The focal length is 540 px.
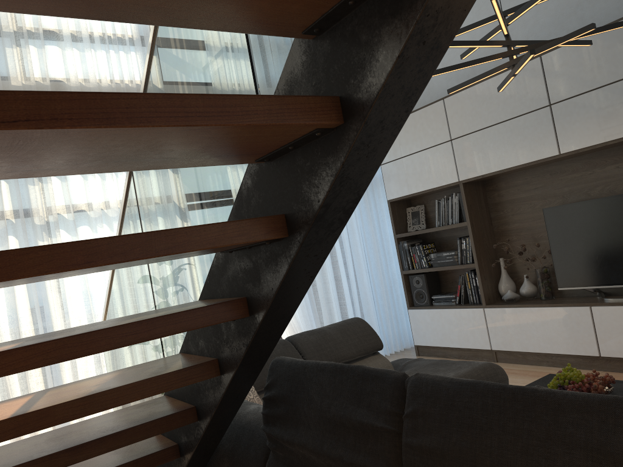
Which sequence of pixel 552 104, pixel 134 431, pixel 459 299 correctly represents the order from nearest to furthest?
pixel 134 431 → pixel 552 104 → pixel 459 299

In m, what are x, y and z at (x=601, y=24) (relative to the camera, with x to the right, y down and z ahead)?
(2.21, -1.59, 4.11)

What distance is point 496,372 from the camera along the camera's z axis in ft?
11.0

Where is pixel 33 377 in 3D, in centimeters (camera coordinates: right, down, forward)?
(-215, 111, 416)

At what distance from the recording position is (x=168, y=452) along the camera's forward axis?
6.41 feet

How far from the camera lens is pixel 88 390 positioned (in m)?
1.44

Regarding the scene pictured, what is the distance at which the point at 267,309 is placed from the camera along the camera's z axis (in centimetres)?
129

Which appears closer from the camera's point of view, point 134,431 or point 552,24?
point 134,431

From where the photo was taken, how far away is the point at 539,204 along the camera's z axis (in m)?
4.71

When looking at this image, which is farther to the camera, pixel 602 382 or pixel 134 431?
pixel 602 382

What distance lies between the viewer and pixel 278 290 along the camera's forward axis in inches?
48.8

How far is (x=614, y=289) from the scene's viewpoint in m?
4.27

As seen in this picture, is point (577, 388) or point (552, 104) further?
point (552, 104)

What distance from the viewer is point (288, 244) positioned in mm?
1171

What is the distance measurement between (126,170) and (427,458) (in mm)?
838

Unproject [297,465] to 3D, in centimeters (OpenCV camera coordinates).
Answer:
(-4, 68, 158)

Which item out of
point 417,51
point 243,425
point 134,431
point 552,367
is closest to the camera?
point 417,51

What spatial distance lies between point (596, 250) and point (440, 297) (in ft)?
5.38

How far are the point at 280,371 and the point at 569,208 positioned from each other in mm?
3505

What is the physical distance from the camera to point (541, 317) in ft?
14.6

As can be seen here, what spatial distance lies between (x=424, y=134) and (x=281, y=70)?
14.0 ft

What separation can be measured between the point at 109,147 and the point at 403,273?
5.13 meters

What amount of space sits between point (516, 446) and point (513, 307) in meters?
4.00
